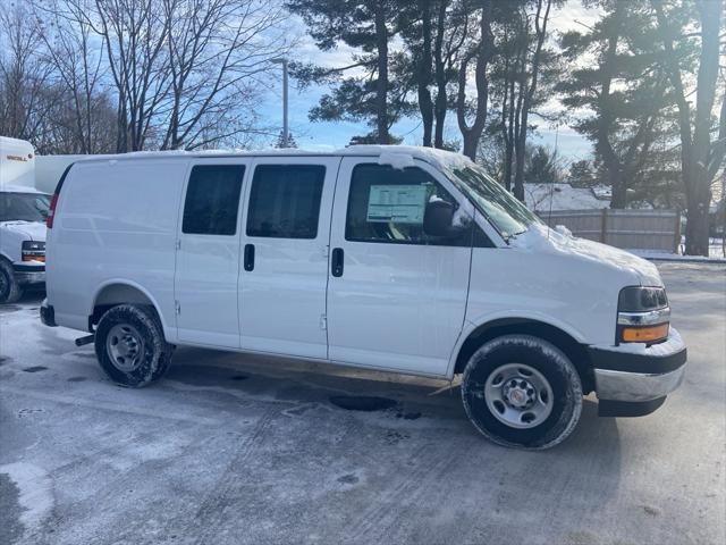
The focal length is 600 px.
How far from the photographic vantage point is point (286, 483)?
3.81 meters

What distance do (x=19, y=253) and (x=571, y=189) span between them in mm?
46732

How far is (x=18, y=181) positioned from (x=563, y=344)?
12508 millimetres

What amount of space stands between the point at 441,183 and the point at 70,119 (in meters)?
26.3

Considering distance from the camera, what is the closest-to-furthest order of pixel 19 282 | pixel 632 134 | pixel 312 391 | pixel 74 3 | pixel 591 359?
1. pixel 591 359
2. pixel 312 391
3. pixel 19 282
4. pixel 74 3
5. pixel 632 134

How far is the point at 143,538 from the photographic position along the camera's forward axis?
317cm

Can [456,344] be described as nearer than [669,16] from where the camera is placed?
Yes

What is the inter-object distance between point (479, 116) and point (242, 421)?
66.3 feet

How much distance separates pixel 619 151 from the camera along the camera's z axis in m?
34.7

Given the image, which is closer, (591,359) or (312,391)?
(591,359)

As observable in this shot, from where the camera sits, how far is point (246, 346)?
5.24 metres

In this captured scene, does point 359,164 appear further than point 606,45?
No

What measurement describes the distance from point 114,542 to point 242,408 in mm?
2099

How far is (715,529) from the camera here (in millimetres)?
3336

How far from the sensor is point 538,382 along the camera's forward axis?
4.28 meters

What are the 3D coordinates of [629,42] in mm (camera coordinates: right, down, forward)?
(11354, -9804, 25562)

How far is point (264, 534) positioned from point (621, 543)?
1903mm

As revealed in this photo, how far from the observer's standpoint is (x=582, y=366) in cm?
432

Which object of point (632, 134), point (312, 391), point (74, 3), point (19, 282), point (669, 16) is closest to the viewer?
point (312, 391)

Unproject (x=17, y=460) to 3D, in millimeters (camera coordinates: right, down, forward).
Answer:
(-2393, 1300, 4148)

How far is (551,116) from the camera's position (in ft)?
99.8

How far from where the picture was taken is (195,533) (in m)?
3.23

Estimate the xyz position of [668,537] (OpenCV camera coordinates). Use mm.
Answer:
(1661, 1439, 3254)
